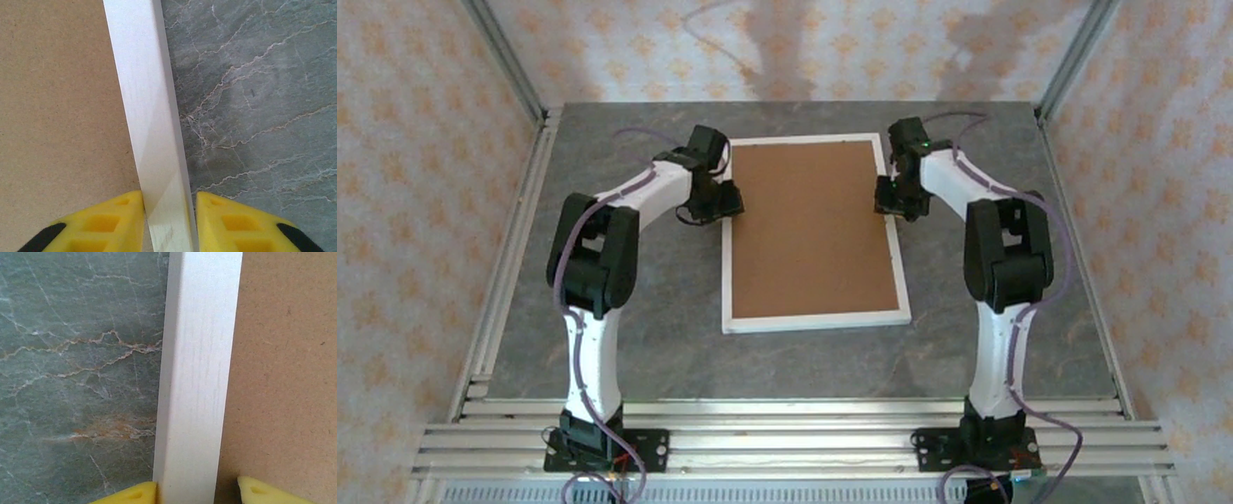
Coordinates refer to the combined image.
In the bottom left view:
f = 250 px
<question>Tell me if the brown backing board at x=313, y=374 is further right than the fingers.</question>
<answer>Yes</answer>
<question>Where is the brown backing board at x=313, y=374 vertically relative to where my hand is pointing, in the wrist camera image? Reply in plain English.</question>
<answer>In the gripper's frame, the brown backing board at x=313, y=374 sits relative to its pointing line, up or down, at 33 mm up.</answer>
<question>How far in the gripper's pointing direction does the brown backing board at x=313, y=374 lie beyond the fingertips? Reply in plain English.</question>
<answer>Projected onto the approach axis, the distance from the fingertips to the brown backing board at x=313, y=374 comes to 39 mm.</answer>
